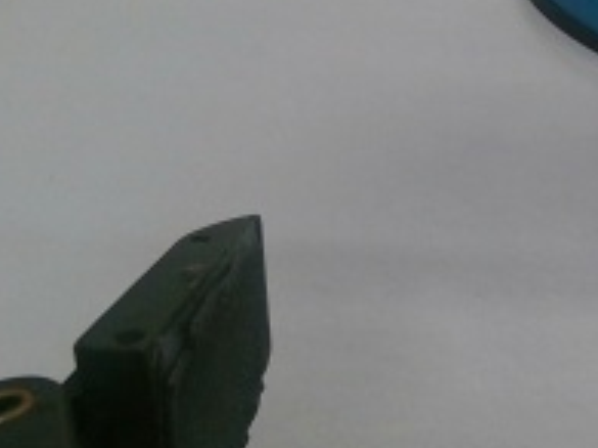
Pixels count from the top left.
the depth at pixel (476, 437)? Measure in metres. 0.149
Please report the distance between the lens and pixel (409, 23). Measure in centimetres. 26.6
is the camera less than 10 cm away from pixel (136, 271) Nope.
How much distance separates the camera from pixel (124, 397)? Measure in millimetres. 69
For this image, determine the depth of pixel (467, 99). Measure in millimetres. 234
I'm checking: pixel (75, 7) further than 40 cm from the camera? Nope.
